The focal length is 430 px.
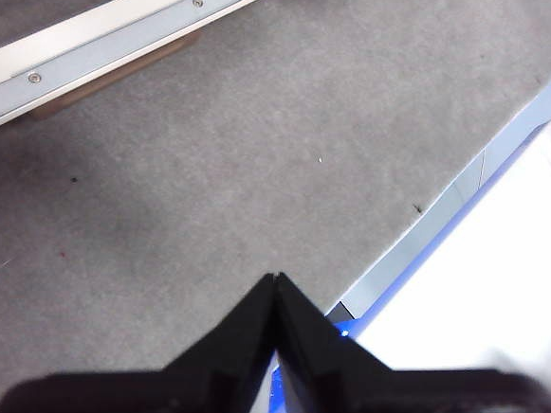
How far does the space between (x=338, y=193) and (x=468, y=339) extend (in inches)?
6.44

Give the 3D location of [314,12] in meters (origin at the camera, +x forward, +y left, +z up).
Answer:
(0.390, -0.035, 0.176)

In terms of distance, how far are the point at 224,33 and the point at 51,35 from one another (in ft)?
0.430

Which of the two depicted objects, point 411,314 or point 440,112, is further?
point 440,112

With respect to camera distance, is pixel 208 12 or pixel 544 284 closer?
pixel 208 12

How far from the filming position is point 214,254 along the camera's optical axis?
30.2 centimetres

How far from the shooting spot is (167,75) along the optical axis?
1.065ft

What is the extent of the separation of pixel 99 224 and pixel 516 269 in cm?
35.9

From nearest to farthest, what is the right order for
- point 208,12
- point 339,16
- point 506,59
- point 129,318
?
1. point 129,318
2. point 208,12
3. point 339,16
4. point 506,59

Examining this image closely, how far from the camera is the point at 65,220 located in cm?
27.5

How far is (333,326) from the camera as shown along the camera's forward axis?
0.314ft

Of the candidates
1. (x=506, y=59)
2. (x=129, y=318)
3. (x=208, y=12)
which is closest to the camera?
(x=129, y=318)

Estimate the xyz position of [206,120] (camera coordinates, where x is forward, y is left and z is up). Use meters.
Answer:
(0.326, 0.053, 0.065)

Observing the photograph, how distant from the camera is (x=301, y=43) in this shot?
37.6 centimetres

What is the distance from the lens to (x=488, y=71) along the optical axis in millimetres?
452

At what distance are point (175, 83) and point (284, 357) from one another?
0.875ft

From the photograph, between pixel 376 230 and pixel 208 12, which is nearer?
pixel 208 12

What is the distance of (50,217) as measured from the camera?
27.2cm

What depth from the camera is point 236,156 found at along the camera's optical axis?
0.327 meters

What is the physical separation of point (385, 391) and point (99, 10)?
309 millimetres

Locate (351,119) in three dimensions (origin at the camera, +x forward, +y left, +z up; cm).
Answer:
(37.4, -6.6, 7.6)

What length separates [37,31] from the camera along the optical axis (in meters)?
0.300

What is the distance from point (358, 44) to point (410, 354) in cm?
27.4
